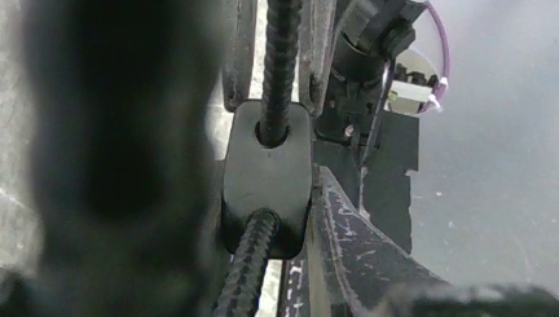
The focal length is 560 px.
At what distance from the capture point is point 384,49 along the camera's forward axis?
1.696 ft

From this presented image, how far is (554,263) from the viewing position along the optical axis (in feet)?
1.839

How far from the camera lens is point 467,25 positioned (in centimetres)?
69.2

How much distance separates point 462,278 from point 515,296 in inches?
21.17

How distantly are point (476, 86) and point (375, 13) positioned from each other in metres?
0.214

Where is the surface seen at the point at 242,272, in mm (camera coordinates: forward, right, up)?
(96, -6, -19)

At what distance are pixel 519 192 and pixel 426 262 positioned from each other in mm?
142

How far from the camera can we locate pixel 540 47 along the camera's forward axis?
2.291 feet

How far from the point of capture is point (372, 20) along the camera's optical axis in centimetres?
50.1

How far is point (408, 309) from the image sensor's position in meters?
0.034

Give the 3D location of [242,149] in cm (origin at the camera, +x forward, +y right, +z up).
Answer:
(11.9, -0.8, 0.2)

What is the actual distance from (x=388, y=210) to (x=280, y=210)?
17.83 inches

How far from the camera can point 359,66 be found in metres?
0.562

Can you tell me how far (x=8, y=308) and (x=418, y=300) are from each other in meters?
0.025

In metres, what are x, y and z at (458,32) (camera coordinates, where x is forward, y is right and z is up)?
(0.682, 0.225, 0.158)

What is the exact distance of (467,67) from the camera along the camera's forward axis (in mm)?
658

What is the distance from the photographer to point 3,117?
1.749 ft

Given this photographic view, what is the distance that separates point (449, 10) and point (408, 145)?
0.220 metres
